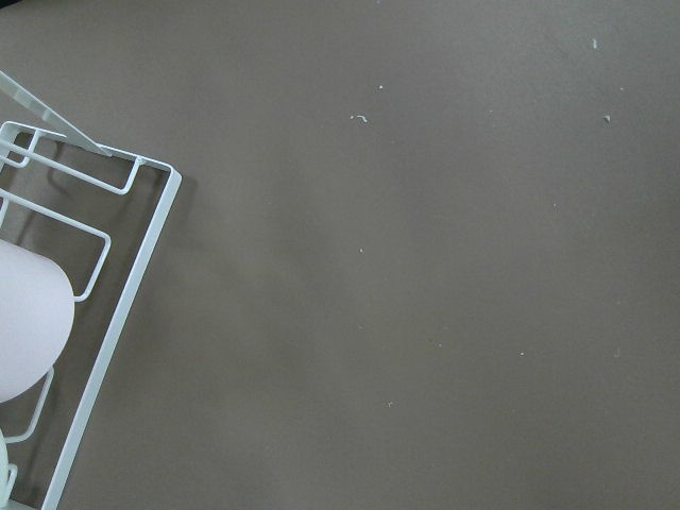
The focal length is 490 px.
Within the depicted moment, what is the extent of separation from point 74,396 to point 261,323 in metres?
0.12

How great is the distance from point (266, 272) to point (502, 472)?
183 millimetres

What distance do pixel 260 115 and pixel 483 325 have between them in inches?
7.99

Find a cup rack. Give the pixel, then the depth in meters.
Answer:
[105,320], 0.316 meters

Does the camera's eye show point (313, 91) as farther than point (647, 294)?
Yes

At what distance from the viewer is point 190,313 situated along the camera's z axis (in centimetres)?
31.4

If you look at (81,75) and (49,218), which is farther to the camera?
(81,75)

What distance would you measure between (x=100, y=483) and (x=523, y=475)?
0.25m

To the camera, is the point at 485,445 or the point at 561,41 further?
the point at 561,41

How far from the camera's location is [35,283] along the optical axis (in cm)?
22.0

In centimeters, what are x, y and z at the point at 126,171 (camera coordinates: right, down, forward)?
(-14.6, -5.9, 33.8)

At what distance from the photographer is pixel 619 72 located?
0.33m

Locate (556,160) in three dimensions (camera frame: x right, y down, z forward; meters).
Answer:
(0.139, -0.063, 0.318)

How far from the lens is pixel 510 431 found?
286mm

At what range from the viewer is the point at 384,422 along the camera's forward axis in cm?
29.2

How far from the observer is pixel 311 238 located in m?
0.32

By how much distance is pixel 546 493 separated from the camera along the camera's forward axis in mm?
278

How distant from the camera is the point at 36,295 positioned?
21.8 cm
